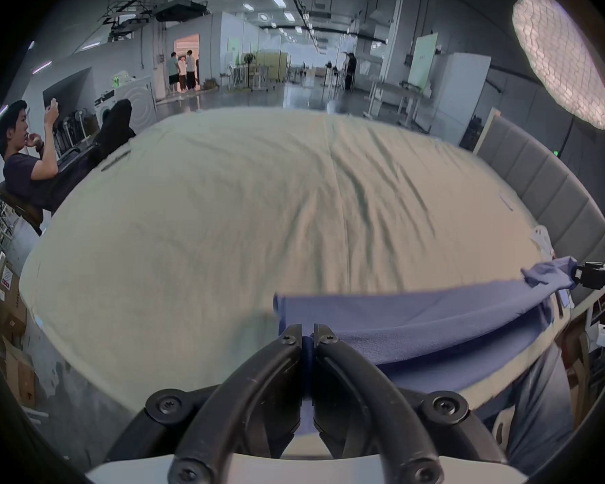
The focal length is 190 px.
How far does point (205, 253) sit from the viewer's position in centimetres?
24.9

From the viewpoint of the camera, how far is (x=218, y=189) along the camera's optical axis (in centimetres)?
34.0

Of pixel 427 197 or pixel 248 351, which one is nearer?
pixel 248 351

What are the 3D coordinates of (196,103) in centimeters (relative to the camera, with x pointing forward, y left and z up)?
(323.2, 243.7, 315.1)

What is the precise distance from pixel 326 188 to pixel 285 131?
13.27 inches

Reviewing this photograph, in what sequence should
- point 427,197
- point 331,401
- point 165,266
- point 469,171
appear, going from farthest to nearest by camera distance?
point 469,171
point 427,197
point 165,266
point 331,401

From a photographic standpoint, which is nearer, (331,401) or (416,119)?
(331,401)

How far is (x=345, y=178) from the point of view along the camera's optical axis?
39.8 centimetres

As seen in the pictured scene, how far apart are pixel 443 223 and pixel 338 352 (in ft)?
1.31

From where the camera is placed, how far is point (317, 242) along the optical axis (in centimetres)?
27.8

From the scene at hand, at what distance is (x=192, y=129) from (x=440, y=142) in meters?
1.27

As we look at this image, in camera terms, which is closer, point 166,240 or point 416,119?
point 166,240

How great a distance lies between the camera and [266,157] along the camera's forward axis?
1.419 ft

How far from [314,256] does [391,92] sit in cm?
332.9

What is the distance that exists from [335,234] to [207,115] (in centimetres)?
89.0

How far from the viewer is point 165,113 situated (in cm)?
288.1

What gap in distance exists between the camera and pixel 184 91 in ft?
14.37

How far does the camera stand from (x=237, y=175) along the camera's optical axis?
1.233 ft

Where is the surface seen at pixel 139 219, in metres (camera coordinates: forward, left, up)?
(0.278, 0.306, 0.042)

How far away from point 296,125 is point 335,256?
570mm

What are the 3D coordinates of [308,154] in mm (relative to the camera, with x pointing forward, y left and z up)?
(457, -16, 221)

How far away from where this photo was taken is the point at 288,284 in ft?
0.76

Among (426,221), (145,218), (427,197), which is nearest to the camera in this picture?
(145,218)
